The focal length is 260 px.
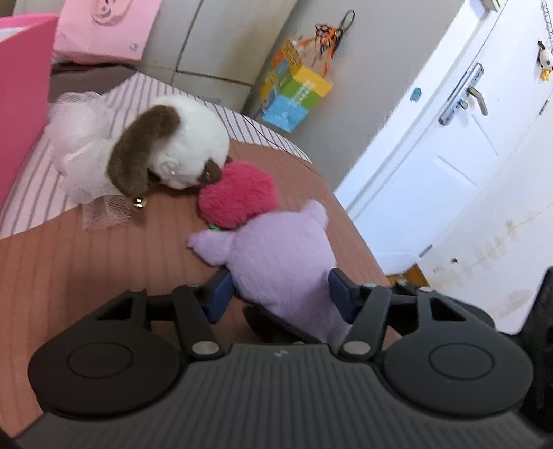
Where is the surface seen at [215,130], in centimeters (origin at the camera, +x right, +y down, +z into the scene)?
(-4.6, -6.0, 17.5)

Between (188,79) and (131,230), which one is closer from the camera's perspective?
(131,230)

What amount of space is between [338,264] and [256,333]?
0.371 ft

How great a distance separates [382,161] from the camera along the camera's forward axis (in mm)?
614

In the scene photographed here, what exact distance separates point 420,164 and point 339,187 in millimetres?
278

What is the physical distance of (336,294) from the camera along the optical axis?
0.438ft

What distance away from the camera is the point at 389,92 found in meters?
0.51

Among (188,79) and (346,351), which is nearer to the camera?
(346,351)

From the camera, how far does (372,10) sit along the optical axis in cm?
52.1

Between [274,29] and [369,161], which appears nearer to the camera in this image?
[369,161]

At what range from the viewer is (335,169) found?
0.65 meters

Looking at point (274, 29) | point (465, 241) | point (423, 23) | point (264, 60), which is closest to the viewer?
point (423, 23)

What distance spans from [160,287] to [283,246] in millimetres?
79

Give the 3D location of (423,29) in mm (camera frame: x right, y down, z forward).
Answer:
(333, -424, 408)

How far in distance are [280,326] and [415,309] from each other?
67 millimetres

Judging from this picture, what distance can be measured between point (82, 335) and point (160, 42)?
947 mm

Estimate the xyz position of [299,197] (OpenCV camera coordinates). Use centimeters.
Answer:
(2.2, -1.7, 27.7)

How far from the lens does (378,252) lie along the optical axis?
105.6cm

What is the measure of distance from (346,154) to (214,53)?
0.64m

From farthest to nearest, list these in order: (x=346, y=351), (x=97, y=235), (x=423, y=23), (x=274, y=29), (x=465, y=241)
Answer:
(x=465, y=241) → (x=274, y=29) → (x=423, y=23) → (x=97, y=235) → (x=346, y=351)

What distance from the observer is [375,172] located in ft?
2.10

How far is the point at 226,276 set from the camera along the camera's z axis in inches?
5.41

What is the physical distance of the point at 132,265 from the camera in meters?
0.14
